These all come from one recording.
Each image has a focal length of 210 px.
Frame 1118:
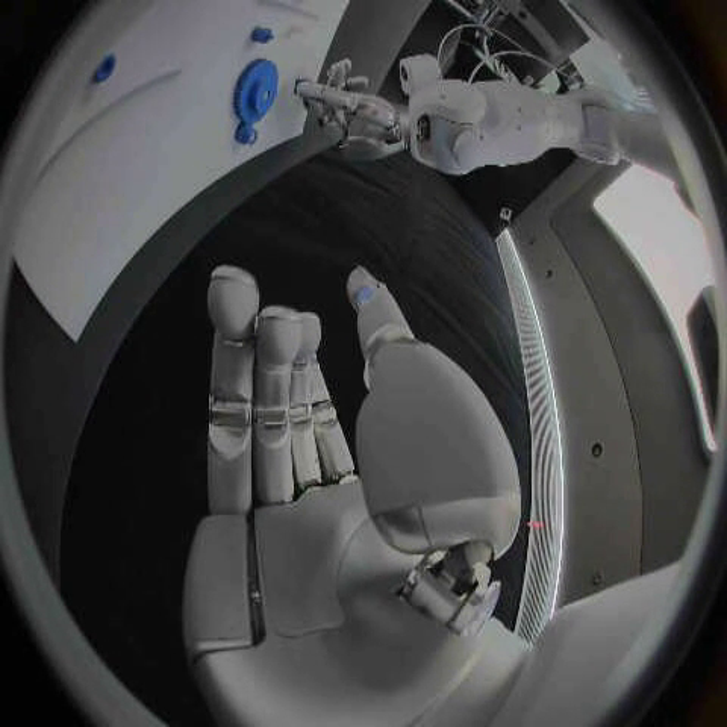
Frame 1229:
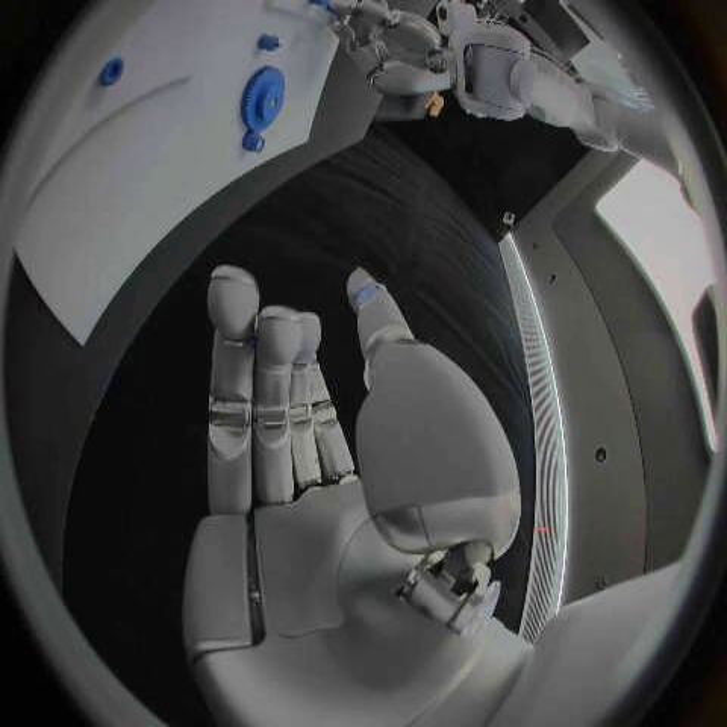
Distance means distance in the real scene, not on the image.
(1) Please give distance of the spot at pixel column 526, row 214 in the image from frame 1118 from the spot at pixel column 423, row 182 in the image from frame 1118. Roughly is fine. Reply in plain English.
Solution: A straight line from the spot at pixel column 526, row 214 in the image from frame 1118 to the spot at pixel column 423, row 182 in the image from frame 1118 would be 146 centimetres long.
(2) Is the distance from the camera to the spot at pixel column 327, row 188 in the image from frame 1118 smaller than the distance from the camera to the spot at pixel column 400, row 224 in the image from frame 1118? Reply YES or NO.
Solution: YES.
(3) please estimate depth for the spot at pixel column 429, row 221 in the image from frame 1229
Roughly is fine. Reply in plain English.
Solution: The spot at pixel column 429, row 221 in the image from frame 1229 is at a depth of 139 centimetres.
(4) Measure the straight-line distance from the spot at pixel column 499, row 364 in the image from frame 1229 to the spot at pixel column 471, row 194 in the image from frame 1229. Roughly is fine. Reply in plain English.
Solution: Measured in 3D, the distance from the spot at pixel column 499, row 364 in the image from frame 1229 to the spot at pixel column 471, row 194 in the image from frame 1229 is 191 centimetres.
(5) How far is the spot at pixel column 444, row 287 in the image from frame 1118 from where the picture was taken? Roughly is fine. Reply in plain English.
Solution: The depth of the spot at pixel column 444, row 287 in the image from frame 1118 is 121 centimetres.
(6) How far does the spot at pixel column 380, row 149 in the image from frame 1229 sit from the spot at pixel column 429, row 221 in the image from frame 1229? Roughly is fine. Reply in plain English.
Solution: Taking depth into account, the spot at pixel column 429, row 221 in the image from frame 1229 and the spot at pixel column 380, row 149 in the image from frame 1229 are 77 centimetres apart.
